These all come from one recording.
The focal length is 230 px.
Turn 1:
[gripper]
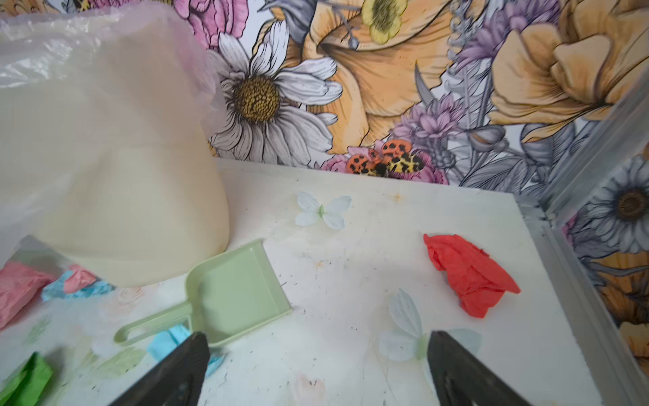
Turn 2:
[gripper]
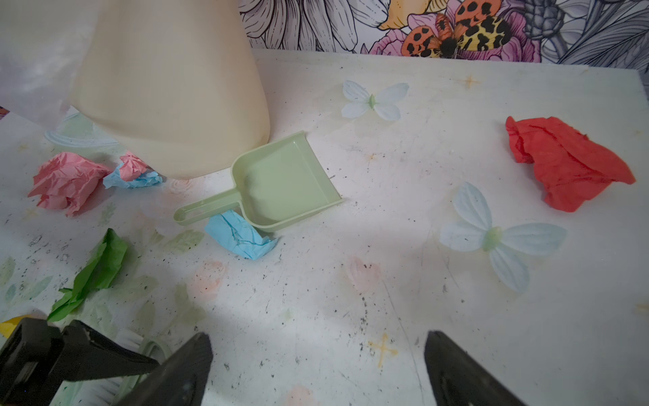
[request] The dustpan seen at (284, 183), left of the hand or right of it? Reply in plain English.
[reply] In this image, the dustpan seen at (284, 183) sits on the gripper's left.
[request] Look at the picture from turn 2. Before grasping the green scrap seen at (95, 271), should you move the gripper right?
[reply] No
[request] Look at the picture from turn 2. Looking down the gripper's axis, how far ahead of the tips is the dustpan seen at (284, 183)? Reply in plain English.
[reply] Moving straight along its axis, the tool tip reaches the level of the dustpan seen at (284, 183) after 22.9 centimeters.
